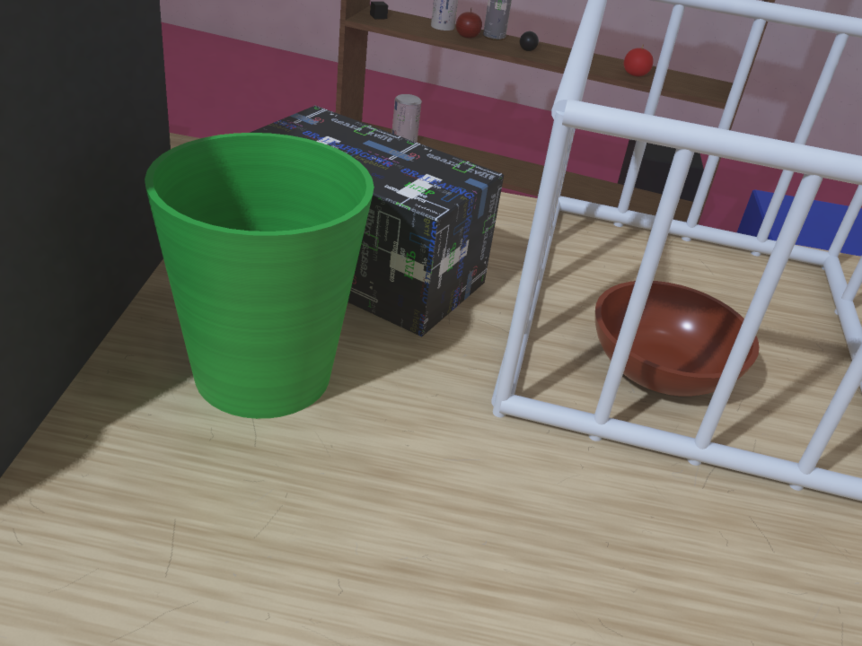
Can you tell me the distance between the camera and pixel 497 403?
38.5 centimetres

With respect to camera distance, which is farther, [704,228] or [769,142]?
[704,228]

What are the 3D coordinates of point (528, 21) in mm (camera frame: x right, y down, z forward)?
(367, -1140, 3135)

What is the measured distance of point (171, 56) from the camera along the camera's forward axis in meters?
3.298

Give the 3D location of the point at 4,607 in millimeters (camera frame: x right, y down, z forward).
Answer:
(-145, 97, 282)

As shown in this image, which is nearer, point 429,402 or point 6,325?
point 6,325

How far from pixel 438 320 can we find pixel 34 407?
198 millimetres

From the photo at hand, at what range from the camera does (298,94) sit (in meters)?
3.132

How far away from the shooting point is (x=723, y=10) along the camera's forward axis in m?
0.469

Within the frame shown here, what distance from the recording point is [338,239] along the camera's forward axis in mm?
320

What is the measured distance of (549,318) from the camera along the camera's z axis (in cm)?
46.0

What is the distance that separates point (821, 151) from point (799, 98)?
3033 millimetres

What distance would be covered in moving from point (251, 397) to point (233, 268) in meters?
0.072

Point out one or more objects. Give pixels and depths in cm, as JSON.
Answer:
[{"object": "bowl", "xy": [673, 337], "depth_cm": 44.9}]

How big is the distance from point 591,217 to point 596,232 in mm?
21

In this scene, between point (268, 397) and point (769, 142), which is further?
point (268, 397)

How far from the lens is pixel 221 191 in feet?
1.225

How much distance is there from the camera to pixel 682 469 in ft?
1.230
